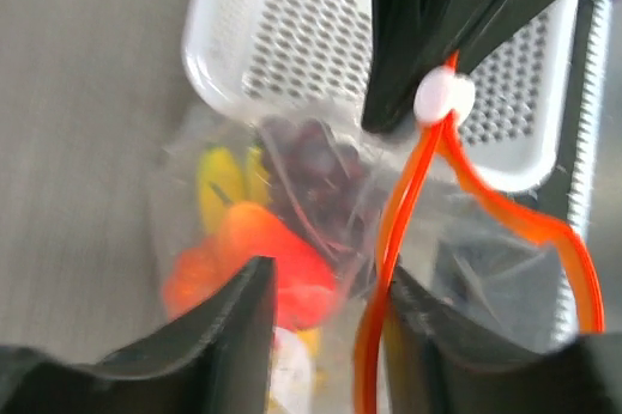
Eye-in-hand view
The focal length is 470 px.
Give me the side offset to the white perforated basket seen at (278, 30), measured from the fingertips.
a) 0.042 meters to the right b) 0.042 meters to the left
b
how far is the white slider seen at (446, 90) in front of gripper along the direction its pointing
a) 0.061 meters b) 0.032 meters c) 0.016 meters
b
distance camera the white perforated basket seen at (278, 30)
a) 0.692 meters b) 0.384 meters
b
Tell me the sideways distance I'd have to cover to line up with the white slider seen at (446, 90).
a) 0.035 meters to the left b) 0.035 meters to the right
b
